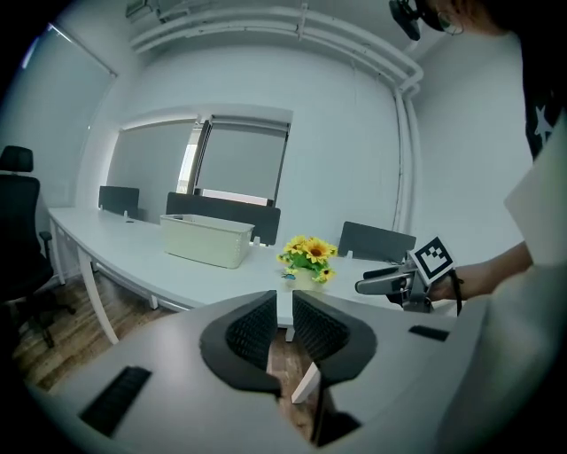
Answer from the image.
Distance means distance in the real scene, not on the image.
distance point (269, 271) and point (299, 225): ~49.5 cm
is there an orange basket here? no
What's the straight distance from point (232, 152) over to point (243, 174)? ~22.1 cm
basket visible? yes
